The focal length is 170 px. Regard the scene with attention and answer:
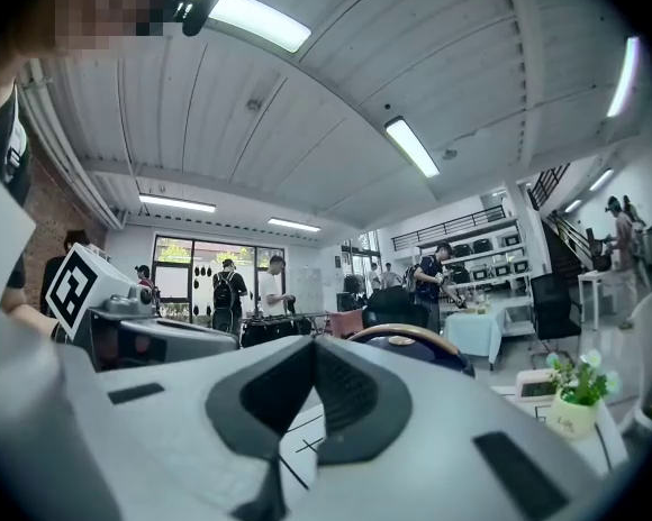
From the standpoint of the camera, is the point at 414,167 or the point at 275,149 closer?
the point at 275,149

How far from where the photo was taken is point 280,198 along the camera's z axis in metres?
2.727

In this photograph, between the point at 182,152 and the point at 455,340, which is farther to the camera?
the point at 455,340

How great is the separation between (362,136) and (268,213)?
7.667 ft

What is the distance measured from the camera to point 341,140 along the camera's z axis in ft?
5.590

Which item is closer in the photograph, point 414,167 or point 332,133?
point 332,133

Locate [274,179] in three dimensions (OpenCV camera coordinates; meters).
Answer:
(-0.745, -1.197, 2.273)

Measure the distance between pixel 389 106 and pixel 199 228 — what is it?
4.078 metres

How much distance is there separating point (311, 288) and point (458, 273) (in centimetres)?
345.6

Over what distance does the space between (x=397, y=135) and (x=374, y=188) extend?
4.604ft

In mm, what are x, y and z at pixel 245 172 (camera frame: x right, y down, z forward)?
(-1099, -1213, 2025)

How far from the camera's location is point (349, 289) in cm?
555.5

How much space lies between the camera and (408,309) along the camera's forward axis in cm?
107.1

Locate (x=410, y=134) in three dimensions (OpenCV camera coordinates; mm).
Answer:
(809, -1173, 1274)

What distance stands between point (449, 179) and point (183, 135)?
12.817 feet

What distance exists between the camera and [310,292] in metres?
4.624

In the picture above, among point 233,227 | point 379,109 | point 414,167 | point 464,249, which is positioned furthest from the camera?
point 233,227

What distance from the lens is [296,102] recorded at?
1.188 metres

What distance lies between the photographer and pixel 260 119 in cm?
130.4

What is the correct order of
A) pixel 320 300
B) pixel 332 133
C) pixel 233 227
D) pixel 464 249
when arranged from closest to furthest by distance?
pixel 332 133 → pixel 464 249 → pixel 233 227 → pixel 320 300

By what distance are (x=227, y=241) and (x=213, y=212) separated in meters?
1.050

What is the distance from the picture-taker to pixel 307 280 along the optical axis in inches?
181.76

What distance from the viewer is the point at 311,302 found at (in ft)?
15.097
